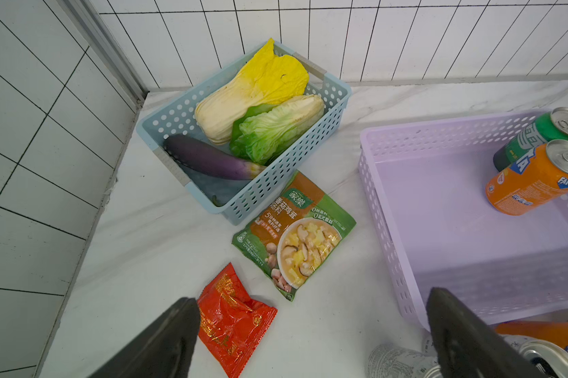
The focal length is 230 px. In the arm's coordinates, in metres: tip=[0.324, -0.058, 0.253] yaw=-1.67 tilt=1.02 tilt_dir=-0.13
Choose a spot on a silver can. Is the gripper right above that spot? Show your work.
Silver can: at (393, 361)
Where the gripper would land: (293, 317)
Error right in the picture: about 0.096 m
Error up in the picture: about -0.037 m
Picture right, in the arm's axes = (cos(yaw), sin(yaw)) = (cos(-1.67), sin(-1.67)) = (-0.099, -0.995)
Picture up, in the arm's axes = (-sin(yaw), cos(yaw)) = (0.995, -0.099)
Move = error right * picture right + error up * picture up = 0.096 * (-0.099, -0.995) + (-0.037) * (0.995, -0.099) = (-0.046, -0.092) m
Target = tip + move = (0.324, -0.058) + (-0.046, -0.092) = (0.278, -0.150) m
Distance to move = sqrt((-0.046)^2 + (-0.092)^2) = 0.103 m
Lined up (within 0.02 m)? 0.103 >= 0.02, so no
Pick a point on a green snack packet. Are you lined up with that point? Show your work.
Green snack packet: at (289, 240)
Where the gripper would land: (293, 317)
Error right in the picture: about -0.006 m
Error up in the picture: about 0.093 m
Picture right, in the arm's axes = (cos(yaw), sin(yaw)) = (cos(-1.67), sin(-1.67)) = (-0.099, -0.995)
Picture up, in the arm's axes = (-sin(yaw), cos(yaw)) = (0.995, -0.099)
Move = error right * picture right + error up * picture up = -0.006 * (-0.099, -0.995) + 0.093 * (0.995, -0.099) = (0.093, -0.003) m
Target = tip + move = (0.324, -0.058) + (0.093, -0.003) = (0.417, -0.061) m
Distance to move = sqrt(0.093^2 + (-0.003)^2) = 0.093 m
Lined up (within 0.02 m)? 0.093 >= 0.02, so no
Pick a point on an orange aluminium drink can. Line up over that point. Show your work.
Orange aluminium drink can: at (554, 168)
Where the gripper would land: (293, 317)
Error right in the picture: about 0.319 m
Error up in the picture: about 0.145 m
Picture right, in the arm's axes = (cos(yaw), sin(yaw)) = (cos(-1.67), sin(-1.67)) = (-0.099, -0.995)
Picture up, in the arm's axes = (-sin(yaw), cos(yaw)) = (0.995, -0.099)
Move = error right * picture right + error up * picture up = 0.319 * (-0.099, -0.995) + 0.145 * (0.995, -0.099) = (0.113, -0.332) m
Target = tip + move = (0.324, -0.058) + (0.113, -0.332) = (0.437, -0.390) m
Distance to move = sqrt(0.113^2 + (-0.332)^2) = 0.351 m
Already lined up (within 0.02 m)? 0.351 >= 0.02, so no
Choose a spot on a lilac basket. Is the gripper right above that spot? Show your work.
Lilac basket: at (531, 264)
Where the gripper would land: (293, 317)
Error right in the picture: about 0.353 m
Error up in the picture: about 0.061 m
Picture right, in the arm's axes = (cos(yaw), sin(yaw)) = (cos(-1.67), sin(-1.67)) = (-0.099, -0.995)
Picture up, in the arm's axes = (-sin(yaw), cos(yaw)) = (0.995, -0.099)
Move = error right * picture right + error up * picture up = 0.353 * (-0.099, -0.995) + 0.061 * (0.995, -0.099) = (0.026, -0.357) m
Target = tip + move = (0.324, -0.058) + (0.026, -0.357) = (0.350, -0.415) m
Distance to move = sqrt(0.026^2 + (-0.357)^2) = 0.358 m
Lined up (within 0.02 m)? 0.358 >= 0.02, so no
